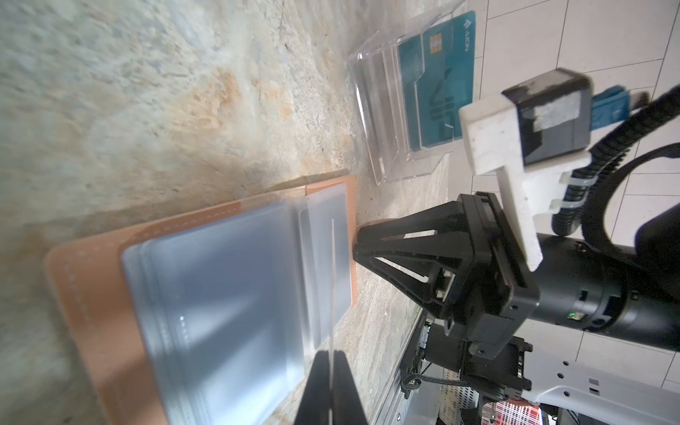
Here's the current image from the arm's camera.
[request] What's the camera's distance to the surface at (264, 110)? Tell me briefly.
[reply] The depth is 11.0 centimeters.
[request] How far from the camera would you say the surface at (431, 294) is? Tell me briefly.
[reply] I'd estimate 17.4 centimeters.
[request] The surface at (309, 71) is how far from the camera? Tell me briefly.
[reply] Somewhere near 13.3 centimeters.
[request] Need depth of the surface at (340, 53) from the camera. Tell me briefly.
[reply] Looks like 15.5 centimeters.
